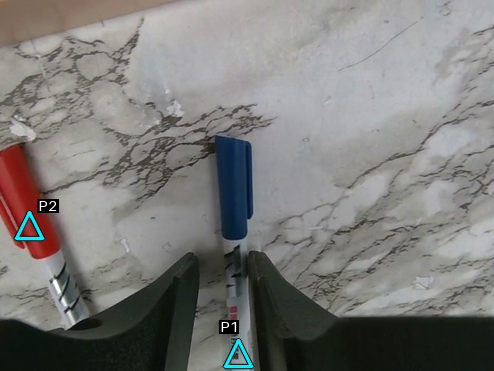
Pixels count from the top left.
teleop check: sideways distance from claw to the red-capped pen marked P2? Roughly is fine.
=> 3 inches to the left
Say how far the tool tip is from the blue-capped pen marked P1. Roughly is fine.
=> 2 inches
